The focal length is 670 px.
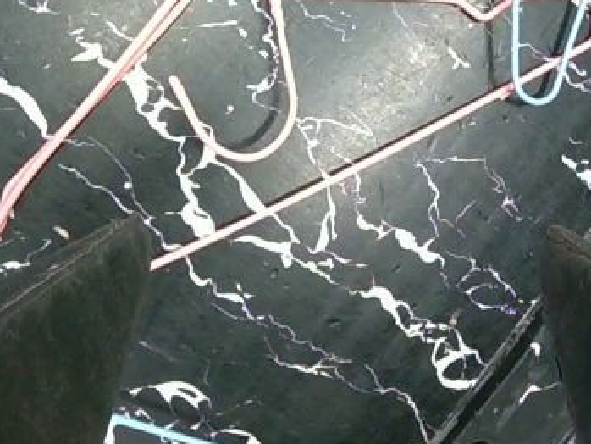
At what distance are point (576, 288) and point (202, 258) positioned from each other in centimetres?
24.0

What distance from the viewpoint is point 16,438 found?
9.9 cm

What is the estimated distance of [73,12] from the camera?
30.5cm

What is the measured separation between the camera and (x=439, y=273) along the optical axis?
0.369 m

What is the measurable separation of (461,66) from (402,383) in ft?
0.585

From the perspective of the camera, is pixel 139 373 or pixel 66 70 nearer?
pixel 66 70

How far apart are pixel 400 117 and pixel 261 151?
0.269 feet

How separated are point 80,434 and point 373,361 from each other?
265mm

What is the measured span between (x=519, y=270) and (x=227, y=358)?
6.73 inches

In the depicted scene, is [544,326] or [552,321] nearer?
[552,321]

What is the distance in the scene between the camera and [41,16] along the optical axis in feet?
0.992

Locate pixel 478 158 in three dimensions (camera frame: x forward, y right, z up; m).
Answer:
(0.361, 0.102, 0.035)

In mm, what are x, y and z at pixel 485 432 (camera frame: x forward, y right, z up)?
(400, 113, -125)

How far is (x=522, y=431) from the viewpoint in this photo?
405mm

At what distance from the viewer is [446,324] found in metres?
0.376

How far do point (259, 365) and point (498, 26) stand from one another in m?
0.222

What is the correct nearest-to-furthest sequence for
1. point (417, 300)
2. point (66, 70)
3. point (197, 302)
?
point (66, 70), point (197, 302), point (417, 300)

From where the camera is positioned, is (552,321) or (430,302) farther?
(430,302)

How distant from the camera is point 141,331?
341 mm

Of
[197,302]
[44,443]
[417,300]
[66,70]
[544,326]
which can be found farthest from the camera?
[544,326]

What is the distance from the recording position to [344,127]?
1.121ft

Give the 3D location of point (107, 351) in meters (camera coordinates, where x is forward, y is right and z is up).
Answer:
(0.133, -0.036, -0.025)

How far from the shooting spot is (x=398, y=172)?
352 mm
